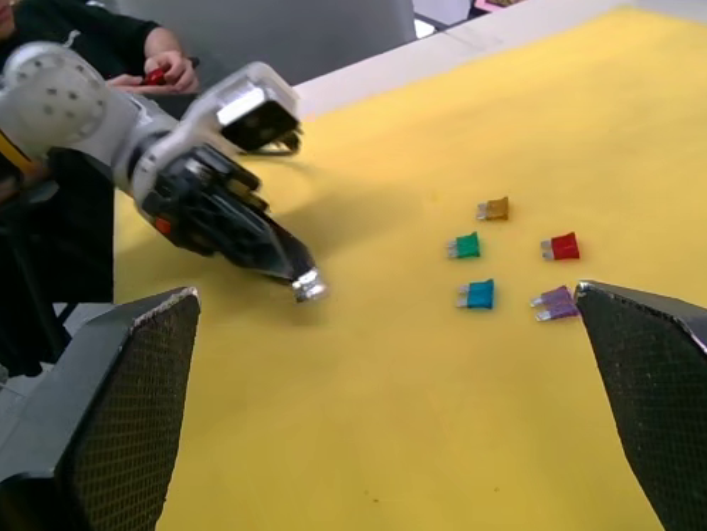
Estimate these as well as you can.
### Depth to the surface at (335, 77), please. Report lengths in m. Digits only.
0.588

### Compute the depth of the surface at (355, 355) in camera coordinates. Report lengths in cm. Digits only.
26.9

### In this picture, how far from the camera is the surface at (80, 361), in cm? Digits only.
6.8

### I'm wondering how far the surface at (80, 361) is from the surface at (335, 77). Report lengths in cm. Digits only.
56.1

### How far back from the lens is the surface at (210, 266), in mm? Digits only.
356

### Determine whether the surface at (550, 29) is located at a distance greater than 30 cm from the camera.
Yes

